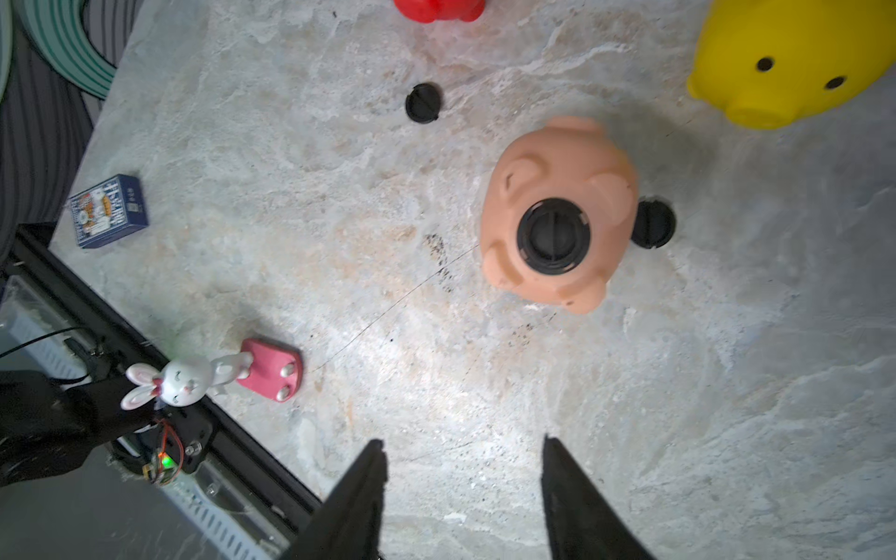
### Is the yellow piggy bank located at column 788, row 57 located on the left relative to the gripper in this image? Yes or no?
No

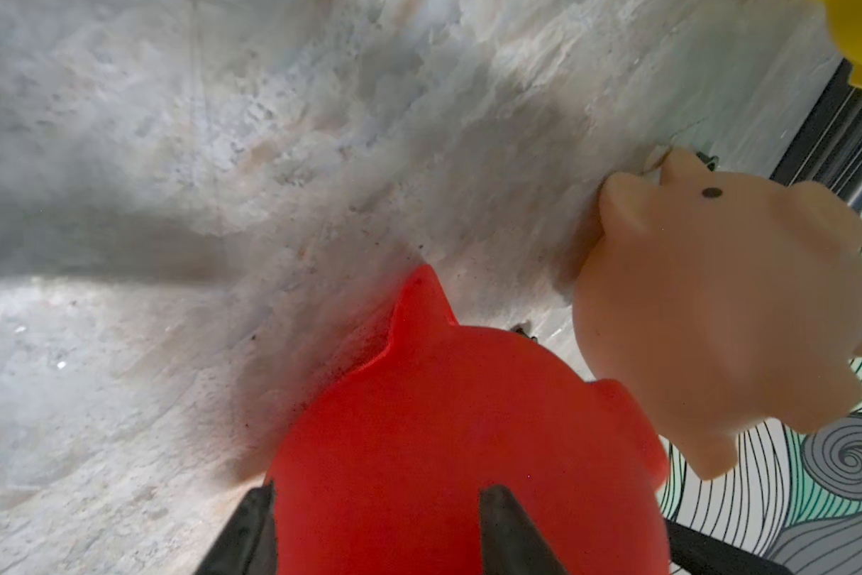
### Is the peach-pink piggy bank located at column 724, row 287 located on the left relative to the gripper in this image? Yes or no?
No

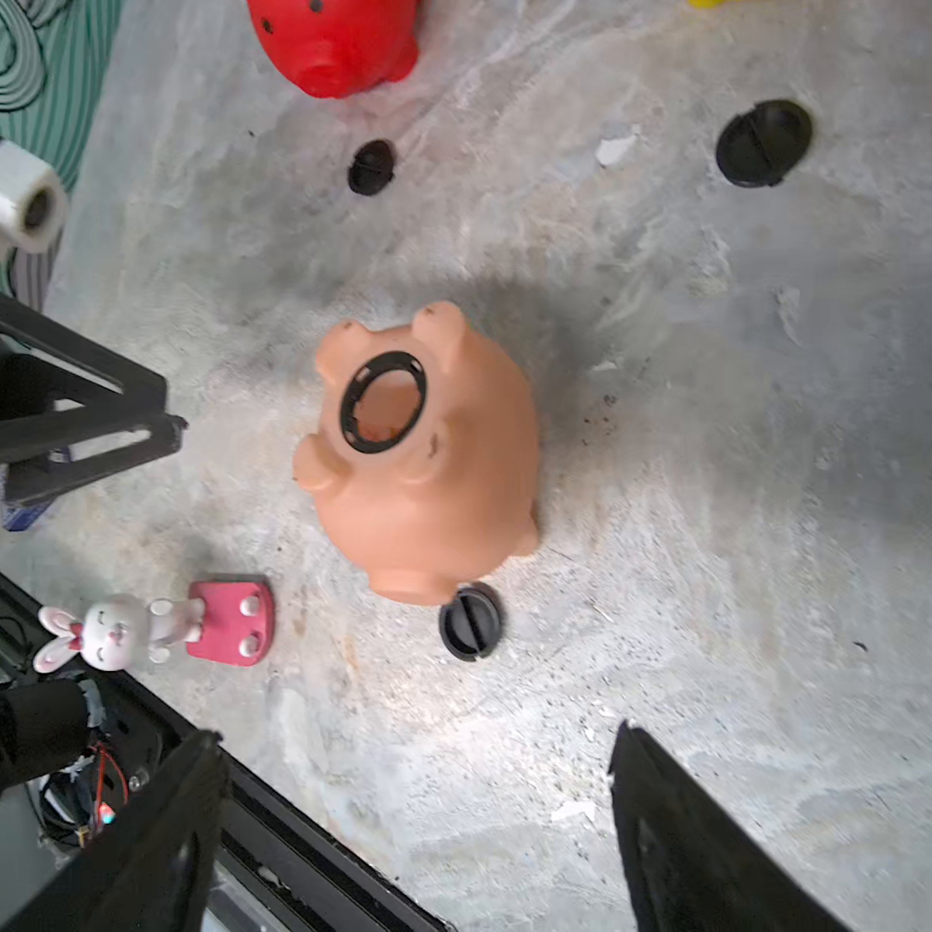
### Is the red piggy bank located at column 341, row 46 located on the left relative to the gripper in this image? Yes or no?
Yes

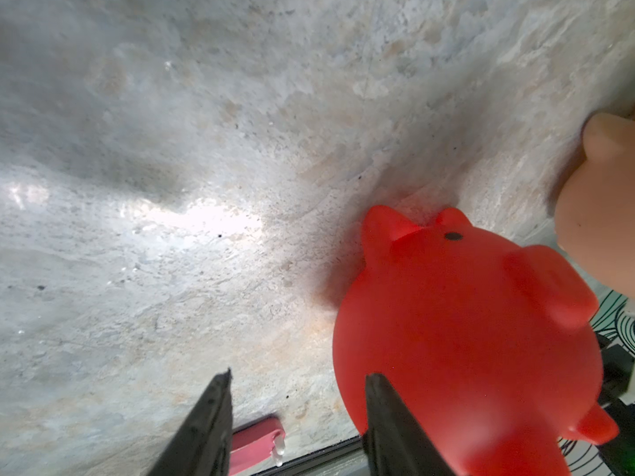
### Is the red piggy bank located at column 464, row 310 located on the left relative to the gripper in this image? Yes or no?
No

